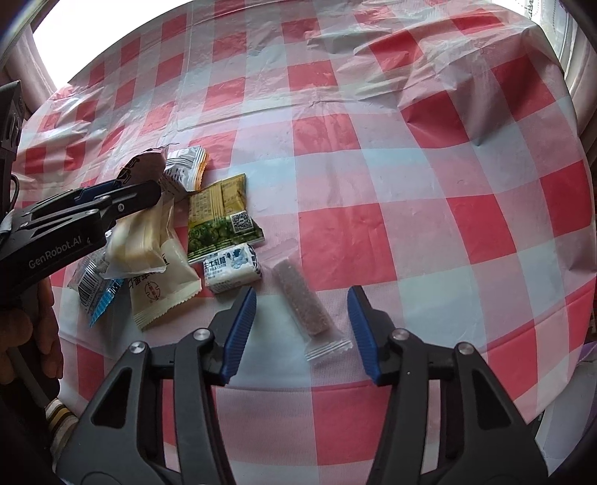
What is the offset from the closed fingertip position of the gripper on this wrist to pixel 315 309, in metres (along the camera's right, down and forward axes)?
(0.006, 0.004, -0.014)

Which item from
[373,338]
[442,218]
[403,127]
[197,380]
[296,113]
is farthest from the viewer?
[296,113]

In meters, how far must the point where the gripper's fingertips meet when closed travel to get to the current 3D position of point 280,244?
0.037

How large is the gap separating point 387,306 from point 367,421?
69mm

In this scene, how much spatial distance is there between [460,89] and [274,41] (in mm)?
258

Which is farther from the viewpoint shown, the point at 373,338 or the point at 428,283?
the point at 428,283

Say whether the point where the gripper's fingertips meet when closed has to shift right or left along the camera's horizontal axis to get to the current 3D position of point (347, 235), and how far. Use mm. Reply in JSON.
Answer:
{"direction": "right", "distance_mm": 28}

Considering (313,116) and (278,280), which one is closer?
(278,280)

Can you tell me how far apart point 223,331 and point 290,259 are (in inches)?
2.71

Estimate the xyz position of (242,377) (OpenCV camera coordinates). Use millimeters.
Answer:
(-34, 83, 110)

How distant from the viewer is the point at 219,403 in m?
0.102

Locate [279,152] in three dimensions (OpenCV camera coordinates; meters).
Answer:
(-0.019, -0.067, 0.187)

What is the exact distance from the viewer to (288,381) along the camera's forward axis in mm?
107

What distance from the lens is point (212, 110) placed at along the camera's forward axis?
0.236 m

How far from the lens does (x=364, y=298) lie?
0.107 meters

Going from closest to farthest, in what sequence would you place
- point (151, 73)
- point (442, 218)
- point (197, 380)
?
point (197, 380)
point (442, 218)
point (151, 73)

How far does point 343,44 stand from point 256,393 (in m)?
0.370

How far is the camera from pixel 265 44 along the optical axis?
0.250m

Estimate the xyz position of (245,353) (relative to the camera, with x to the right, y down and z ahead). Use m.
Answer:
(-0.032, 0.070, 0.117)

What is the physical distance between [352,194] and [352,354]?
0.344ft

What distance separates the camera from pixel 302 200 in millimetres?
161

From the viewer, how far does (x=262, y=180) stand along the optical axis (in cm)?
17.4

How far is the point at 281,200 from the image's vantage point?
0.534 feet

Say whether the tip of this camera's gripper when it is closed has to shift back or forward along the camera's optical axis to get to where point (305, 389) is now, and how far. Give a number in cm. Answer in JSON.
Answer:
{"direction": "back", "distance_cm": 2.5}

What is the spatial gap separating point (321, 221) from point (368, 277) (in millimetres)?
47

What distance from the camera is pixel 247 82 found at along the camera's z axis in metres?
0.244
